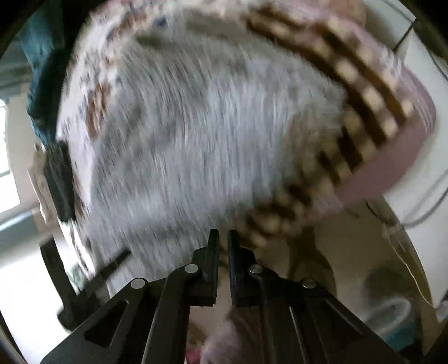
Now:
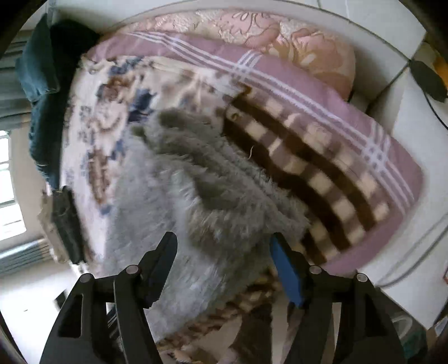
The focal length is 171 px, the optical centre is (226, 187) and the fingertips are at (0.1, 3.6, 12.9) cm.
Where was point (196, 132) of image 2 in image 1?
[220, 27]
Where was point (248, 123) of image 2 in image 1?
[273, 23]
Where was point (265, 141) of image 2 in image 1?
[290, 36]
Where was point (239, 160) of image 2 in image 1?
[267, 44]
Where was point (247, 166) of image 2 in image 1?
[274, 47]
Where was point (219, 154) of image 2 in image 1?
[244, 40]
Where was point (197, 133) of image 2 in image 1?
[221, 27]
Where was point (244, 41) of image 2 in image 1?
out of view
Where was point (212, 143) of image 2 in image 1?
[239, 32]
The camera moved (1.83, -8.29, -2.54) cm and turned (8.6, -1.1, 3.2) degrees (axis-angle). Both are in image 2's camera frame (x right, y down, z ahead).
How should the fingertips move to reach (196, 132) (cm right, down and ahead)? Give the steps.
In image 1: (220, 27)
Lens distortion: too large to triangulate
Depth ≈ 15.2 cm
Right of the camera ≈ -2.7 cm
Down from the camera ≈ -5.1 cm
From the fingertips = (right, down, depth) - fingertips = (-2.7, -5.1, 15.2) - (0.1, 3.6, 12.9) = (-2.8, -8.7, 2.3) cm
Would the fingertips close on that exact spot? no
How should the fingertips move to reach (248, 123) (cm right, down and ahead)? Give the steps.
In image 1: (273, 23)
Lens distortion: too large to triangulate
Depth ≈ 14.6 cm
Right of the camera ≈ 2.0 cm
Down from the camera ≈ -5.8 cm
From the fingertips = (right, down, depth) - fingertips = (2.0, -5.8, 14.6) - (0.1, 3.6, 12.9) = (1.9, -9.4, 1.7) cm
Would the fingertips close on that exact spot? no
